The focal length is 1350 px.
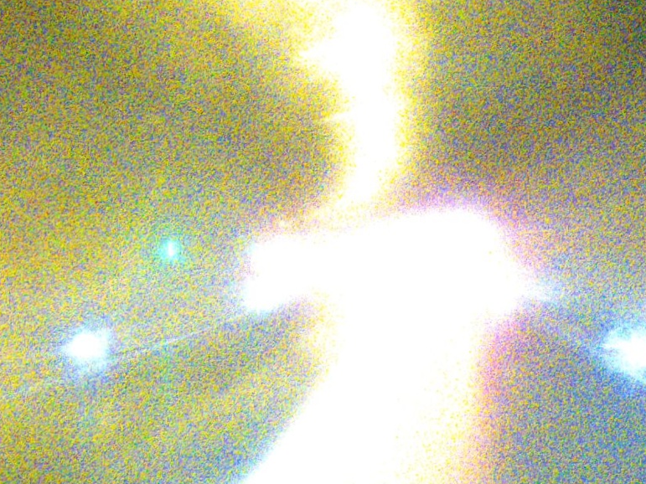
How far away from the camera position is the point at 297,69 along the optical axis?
93.8 ft

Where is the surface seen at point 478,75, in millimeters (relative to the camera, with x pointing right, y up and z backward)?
(3274, 3345, -28352)

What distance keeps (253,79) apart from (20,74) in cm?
928

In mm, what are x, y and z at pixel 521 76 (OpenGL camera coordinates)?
(4169, 3329, -28199)

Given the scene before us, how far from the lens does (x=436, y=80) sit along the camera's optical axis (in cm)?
2850

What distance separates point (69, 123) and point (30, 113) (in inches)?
114

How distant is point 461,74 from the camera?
2835cm

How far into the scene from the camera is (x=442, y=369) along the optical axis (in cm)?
3007

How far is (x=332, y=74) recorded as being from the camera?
2892 cm

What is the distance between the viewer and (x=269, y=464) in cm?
963

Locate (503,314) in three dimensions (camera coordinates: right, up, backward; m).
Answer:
(4.02, -1.54, -30.05)

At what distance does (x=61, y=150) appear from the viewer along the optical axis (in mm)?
22831

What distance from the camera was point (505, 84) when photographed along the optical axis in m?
28.4

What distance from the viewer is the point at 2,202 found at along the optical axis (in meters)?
20.0
